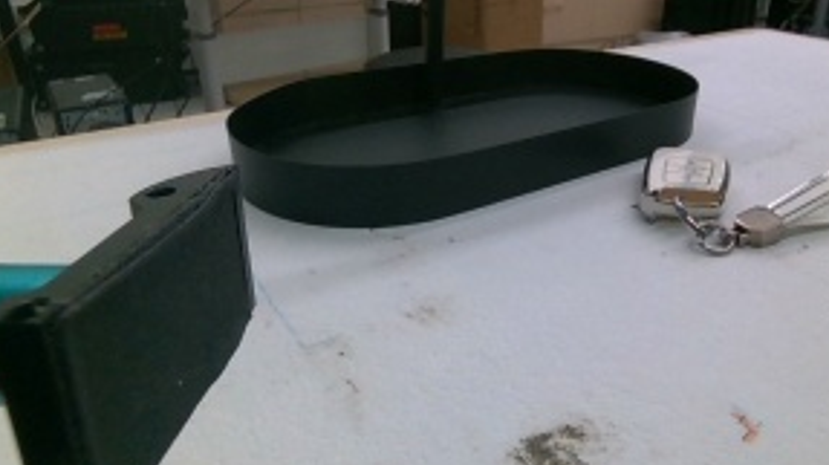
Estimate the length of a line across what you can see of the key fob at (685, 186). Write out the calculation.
Actual span: about 3.4 cm
Edge pixels: (646, 179), (723, 193)
Span in pixels = sqrt((723 - 646)^2 + (193 - 179)^2) = 78 px
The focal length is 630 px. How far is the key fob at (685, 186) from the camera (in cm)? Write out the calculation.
Depth = focal length * actual span / span in pixels = 630 * 3.4 / 78 = 27.5 cm
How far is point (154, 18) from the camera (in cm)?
234.9
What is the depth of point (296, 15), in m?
2.144
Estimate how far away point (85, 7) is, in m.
2.230
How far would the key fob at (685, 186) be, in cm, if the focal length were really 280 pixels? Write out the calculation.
Depth = focal length * actual span / span in pixels = 280 * 3.4 / 78 = 12.2 cm
